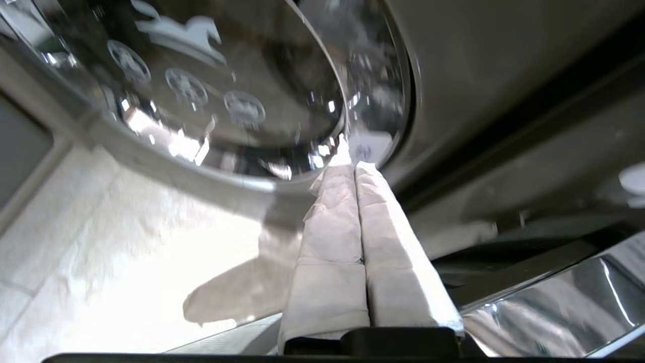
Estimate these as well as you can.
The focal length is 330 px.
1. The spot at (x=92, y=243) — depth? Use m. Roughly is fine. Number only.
0.85
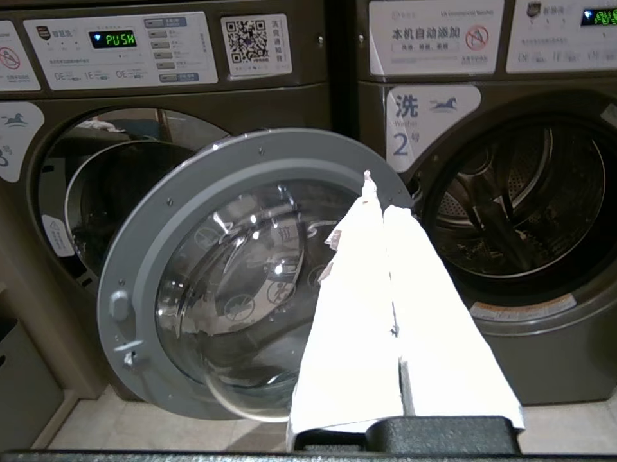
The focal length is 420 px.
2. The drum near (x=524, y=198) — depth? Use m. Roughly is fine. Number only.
1.24
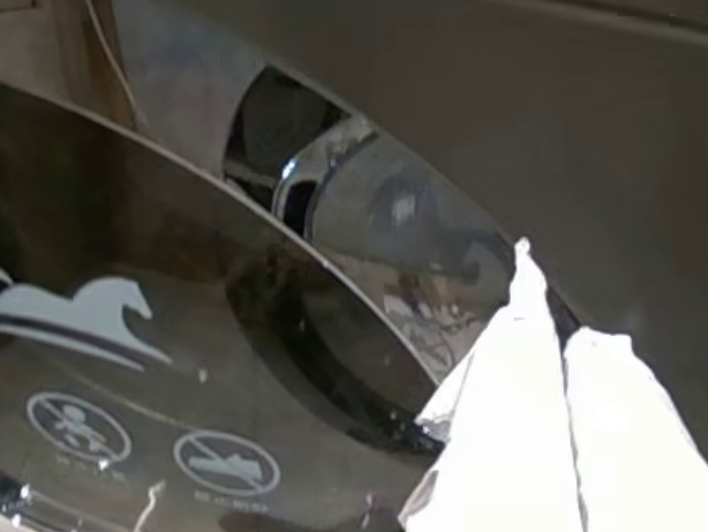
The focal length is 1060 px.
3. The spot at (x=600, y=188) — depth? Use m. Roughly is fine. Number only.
0.30
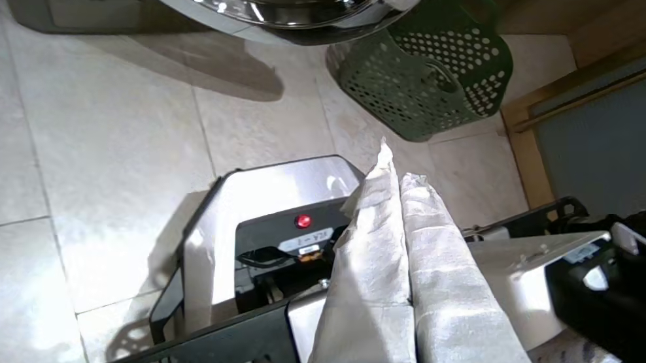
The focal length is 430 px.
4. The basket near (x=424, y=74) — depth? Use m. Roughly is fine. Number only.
1.00
